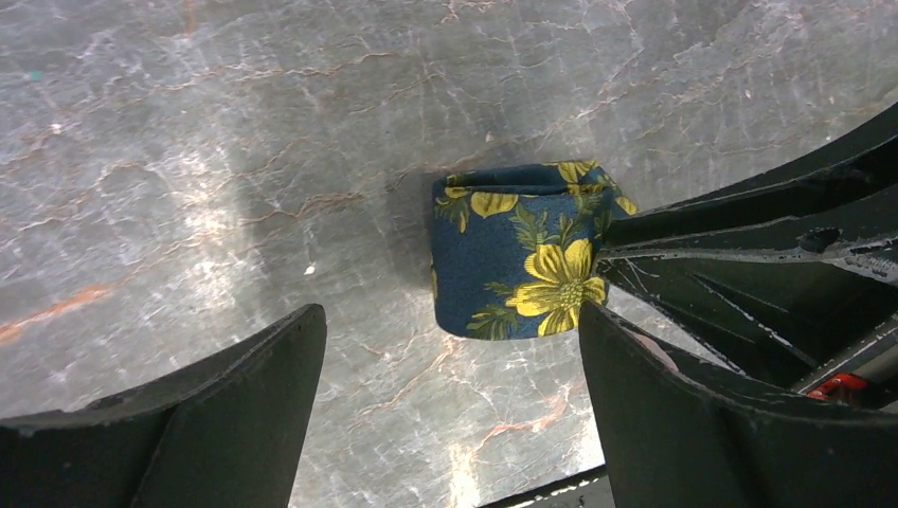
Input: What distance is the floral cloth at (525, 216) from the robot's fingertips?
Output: 4.5 centimetres
